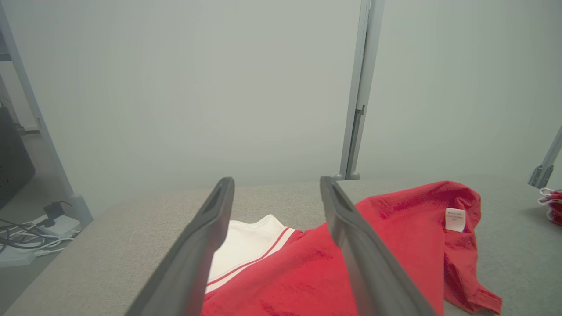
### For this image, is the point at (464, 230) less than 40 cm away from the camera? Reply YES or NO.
YES

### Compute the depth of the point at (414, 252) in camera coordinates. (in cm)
About 26.8 cm.

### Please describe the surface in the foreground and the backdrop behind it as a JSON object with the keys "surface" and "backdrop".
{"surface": "speckled grey tabletop", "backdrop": "plain pale panels with metal posts"}

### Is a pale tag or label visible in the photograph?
Yes, one is visible.

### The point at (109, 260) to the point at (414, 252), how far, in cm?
Roughly 43.1 cm in a straight line.

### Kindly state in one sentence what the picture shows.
The picture shows two gripper fingers above a grey surface on which red and white fabric is lying, with pale panels behind and cables at the left.

